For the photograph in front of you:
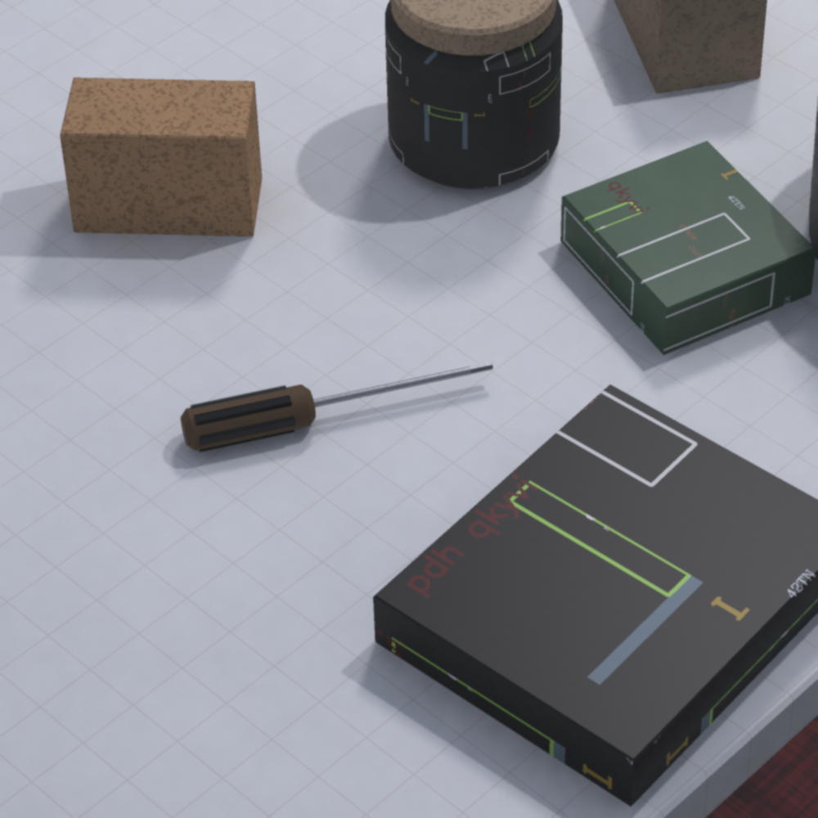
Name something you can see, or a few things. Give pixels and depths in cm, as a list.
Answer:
- screwdriver [278, 411]: 115.0 cm

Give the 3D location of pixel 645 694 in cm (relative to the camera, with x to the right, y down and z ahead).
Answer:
(9.0, 10.8, 102.1)

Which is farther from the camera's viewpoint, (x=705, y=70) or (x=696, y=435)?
(x=705, y=70)

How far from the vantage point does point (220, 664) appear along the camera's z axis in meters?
1.073

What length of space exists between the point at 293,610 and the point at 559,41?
0.315 m

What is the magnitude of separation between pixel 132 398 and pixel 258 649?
6.13 inches

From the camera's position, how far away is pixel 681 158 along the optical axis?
1.244 m

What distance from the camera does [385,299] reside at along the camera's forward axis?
1.222 meters

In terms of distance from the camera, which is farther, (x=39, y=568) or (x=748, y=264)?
(x=748, y=264)

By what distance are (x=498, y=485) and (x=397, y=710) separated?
0.106 m

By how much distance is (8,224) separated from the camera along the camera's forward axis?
126.4 centimetres

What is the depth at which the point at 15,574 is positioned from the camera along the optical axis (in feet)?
3.640

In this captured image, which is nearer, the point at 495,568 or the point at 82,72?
the point at 495,568

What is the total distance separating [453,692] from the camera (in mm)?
1060

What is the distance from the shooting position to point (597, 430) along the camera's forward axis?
1.120 m

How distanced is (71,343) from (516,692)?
0.971 ft

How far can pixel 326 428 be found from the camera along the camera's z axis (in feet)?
3.823

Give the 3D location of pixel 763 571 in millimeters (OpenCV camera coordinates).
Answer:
(140, 64, 1064)
